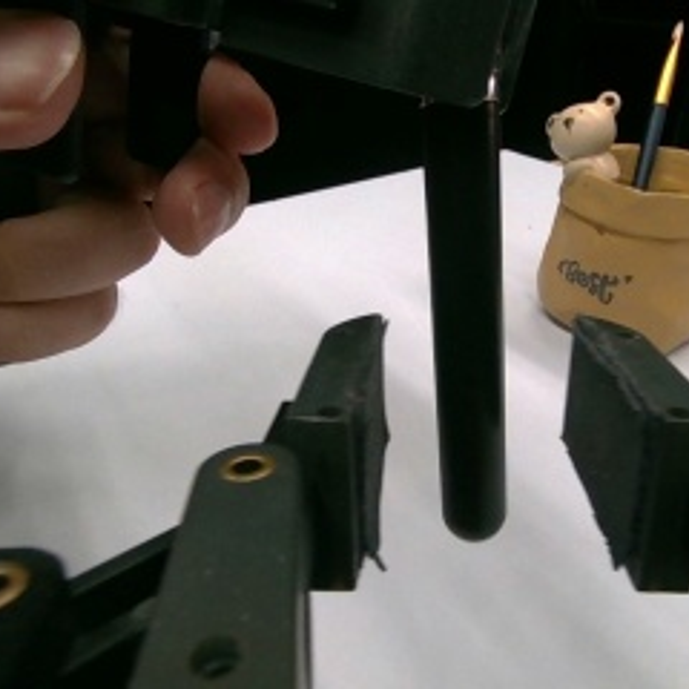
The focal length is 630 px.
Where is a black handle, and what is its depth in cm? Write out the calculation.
Pixel: (463, 314)
Edges: (432, 321), (501, 319)
Apparent size = √((501 - 432)² + (321 - 319)²) = 69 px
Actual size ≈ 1.1 cm
Depth = focal length · actual size / apparent size = 630 · 1.1 / 69 = 10.0 cm
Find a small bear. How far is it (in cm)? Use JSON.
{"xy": [581, 133], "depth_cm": 25.9}
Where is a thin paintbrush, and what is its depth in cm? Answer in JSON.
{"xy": [661, 99], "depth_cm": 29.1}
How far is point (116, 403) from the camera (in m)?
0.25
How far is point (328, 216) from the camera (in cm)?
43.9
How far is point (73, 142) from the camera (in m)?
0.11
